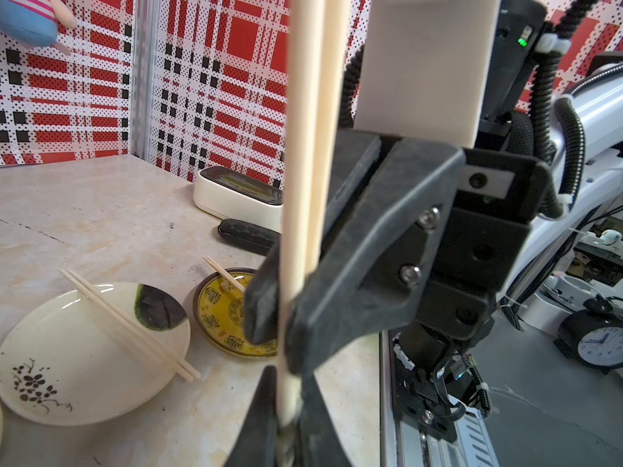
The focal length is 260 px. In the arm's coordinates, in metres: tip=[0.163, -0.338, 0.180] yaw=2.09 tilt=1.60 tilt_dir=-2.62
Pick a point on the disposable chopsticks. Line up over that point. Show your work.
Disposable chopsticks: pixel (306, 121)
Going straight down, the gripper lands at: (285, 379)
Gap right in the picture ≈ -0.021 m (as if seen from straight overhead; perspective puts the point's pixel right of the landing spot)
Gap up in the picture ≈ -0.015 m (as if seen from straight overhead; perspective puts the point's pixel above the landing spot)
Picture right, in the arm's axes = (cos(yaw), sin(yaw)) = (cos(2.09), sin(2.09)) = (-0.496, 0.868)
Picture up, in the arm's axes = (-sin(yaw), cos(yaw)) = (-0.868, -0.496)
Move = gap right · picture right + gap up · picture up = -0.021 · (-0.496, 0.868) + (-0.015) · (-0.868, -0.496) = (0.023, -0.011) m
Goal = tip + move = (0.163, -0.338) + (0.023, -0.011) = (0.186, -0.349) m
Distance to move = √(0.023² + (-0.011)²) = 0.025 m
Lined up before the move (within 0.02 m)? 0.025 ≥ 0.02, so no
